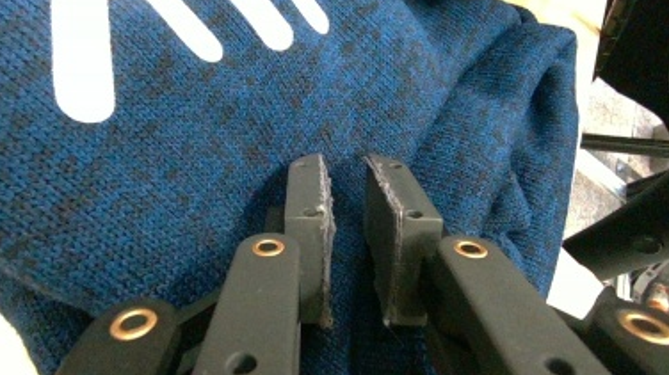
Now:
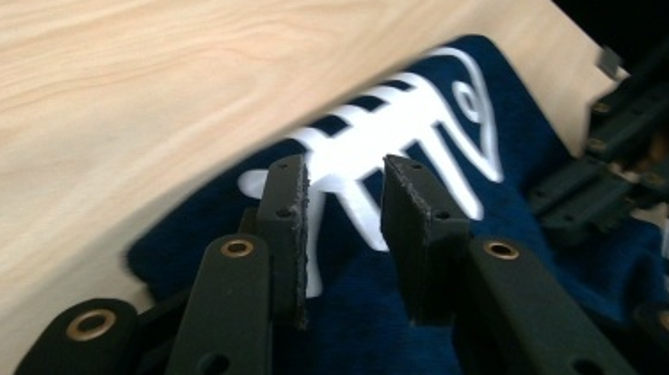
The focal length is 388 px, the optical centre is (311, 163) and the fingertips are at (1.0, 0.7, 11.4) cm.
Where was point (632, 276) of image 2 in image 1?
[540, 81]
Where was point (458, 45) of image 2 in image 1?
out of view
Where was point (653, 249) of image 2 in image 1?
[566, 58]
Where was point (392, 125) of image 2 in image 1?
out of view
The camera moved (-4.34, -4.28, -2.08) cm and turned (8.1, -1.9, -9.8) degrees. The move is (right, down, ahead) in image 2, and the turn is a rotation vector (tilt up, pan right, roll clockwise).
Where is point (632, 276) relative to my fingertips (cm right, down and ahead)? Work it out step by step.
Same point in image 1: (540, 81)
Lens distortion: small
Without the rotation = (540, 81) rotated by (-8.1, 1.9, 9.8) degrees = (561, 177)
Disparity in y = 177 - 276 = -99 px
Pixels from centre = 177 - 163 = 14 px
Depth = (focal length * move down - pixels from centre * move ahead) / disparity = (388 * (-4.28) - 14 * (-2.08)) / (-99) = (-1660.64 - (-29.12)) / (-99) = -1631.52 / (-99) = 16.5 cm
Right of the camera ≈ 13.8 cm
Down from the camera ≈ 4.9 cm
Offset = (right, down, depth) - fingertips = (13.8, 4.9, 16.5) - (1.0, 0.7, 11.4) = (12.8, 4.2, 5.1) cm
If I closed now, would that point be between the fingertips? no
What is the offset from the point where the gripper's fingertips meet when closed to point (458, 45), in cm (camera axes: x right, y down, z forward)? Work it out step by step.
Same point in image 1: out of view, so can't triangulate
Depth by eye ≈ 19.6 cm
Right of the camera = (x - centre x) * depth / focal length = (458 - 311) * 19.6 / 388 = 7.4 cm
Down from the camera = (y - centre y) * depth / focal length = (45 - 163) * 19.6 / 388 = -6.0 cm
Offset = (right, down, depth) - fingertips = (7.4, -6.0, 19.6) - (1.0, 0.7, 11.4) = (6.4, -6.7, 8.2) cm
If I closed now, would that point be between the fingertips? no
